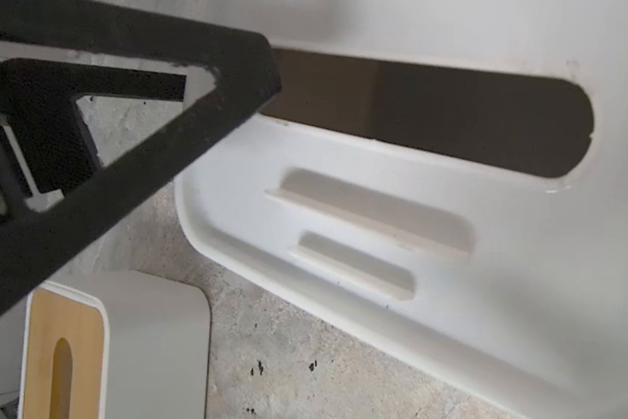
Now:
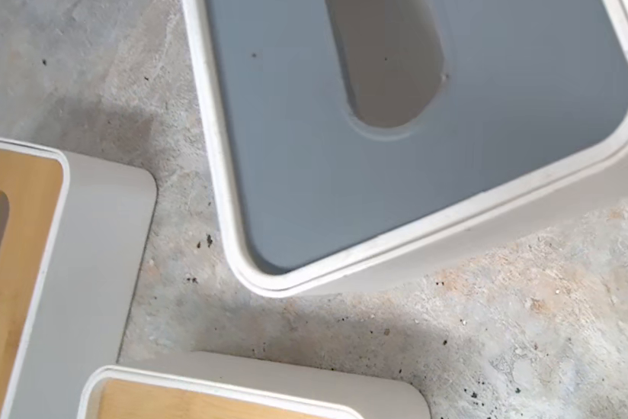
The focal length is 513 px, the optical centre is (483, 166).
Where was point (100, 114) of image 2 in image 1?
[157, 227]
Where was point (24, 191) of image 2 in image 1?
[79, 340]
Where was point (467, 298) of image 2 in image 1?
out of view
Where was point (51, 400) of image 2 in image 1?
out of view
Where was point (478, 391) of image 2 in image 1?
out of view
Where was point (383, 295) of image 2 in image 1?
out of view
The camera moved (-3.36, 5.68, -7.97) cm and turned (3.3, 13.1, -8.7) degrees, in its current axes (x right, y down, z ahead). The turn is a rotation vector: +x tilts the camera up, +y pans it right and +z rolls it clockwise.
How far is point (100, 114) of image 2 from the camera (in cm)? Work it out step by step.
In image 1: (157, 227)
Lens distortion: small
Corrected for the turn = (157, 227) rotated by (-3.3, -13.1, 8.7) degrees = (-52, 202)
Disparity in x = -52 - 100 = -152 px
Pixels from centre = -52 - 483 = -535 px
Depth = (focal length · move right - pixels from centre · move ahead) / disparity = (513 · (-3.36) - (-535) · (-7.97)) / (-152) = (-1723.68 - 4263.95) / (-152) = -5987.63 / (-152) = 39.4 cm
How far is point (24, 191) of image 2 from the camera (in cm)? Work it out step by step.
In image 1: (79, 340)
Lens distortion: small, but non-square pixels can throw off triangulation
Depth by eye ≈ 31.9 cm
